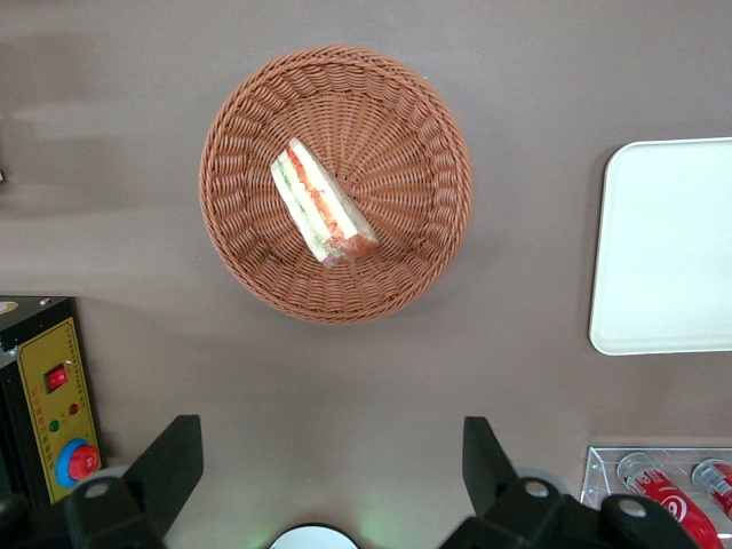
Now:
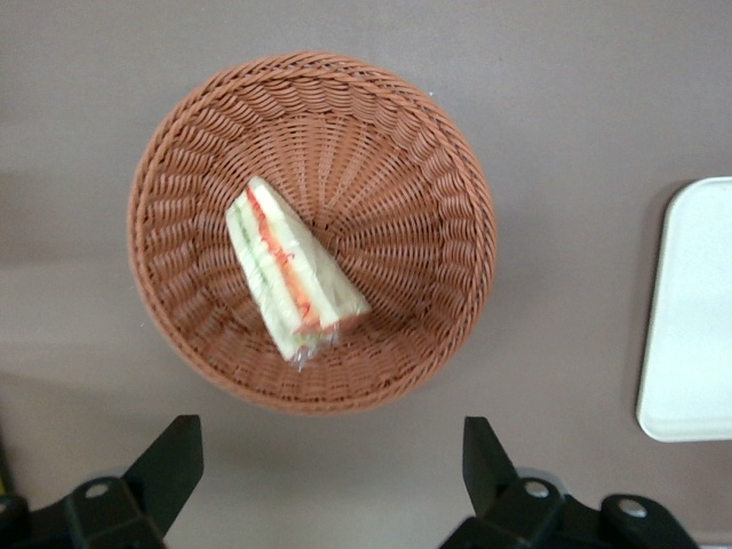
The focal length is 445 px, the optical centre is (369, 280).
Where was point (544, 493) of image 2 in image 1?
on the gripper
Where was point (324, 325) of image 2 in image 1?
[347, 237]
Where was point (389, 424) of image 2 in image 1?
[392, 342]
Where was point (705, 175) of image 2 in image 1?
[634, 140]
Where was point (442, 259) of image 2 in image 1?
[433, 204]
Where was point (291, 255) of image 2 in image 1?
[322, 191]
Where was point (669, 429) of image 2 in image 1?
[616, 346]
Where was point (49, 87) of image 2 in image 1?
[140, 73]
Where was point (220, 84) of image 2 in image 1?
[271, 68]
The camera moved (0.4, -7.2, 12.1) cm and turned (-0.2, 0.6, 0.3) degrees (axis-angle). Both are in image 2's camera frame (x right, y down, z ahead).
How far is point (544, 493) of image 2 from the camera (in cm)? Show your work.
In image 1: it moves with the camera, so can't triangulate
Depth ≈ 10.0 cm
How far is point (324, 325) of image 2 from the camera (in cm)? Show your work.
In image 1: (347, 237)
Lens distortion: small
Without the rotation = (347, 237) rotated by (0.2, -0.6, -0.3) degrees = (342, 236)
Parallax in y = 236 - 325 = -89 px
Pixels from centre = 236 - 280 = -44 px
Depth = (focal length × move down - pixels from centre × move ahead) / parallax = (445 × (-7.2) - (-44) × 12.1) / (-89) = (-3204 - (-532.4)) / (-89) = -2671.6 / (-89) = 30.0 cm
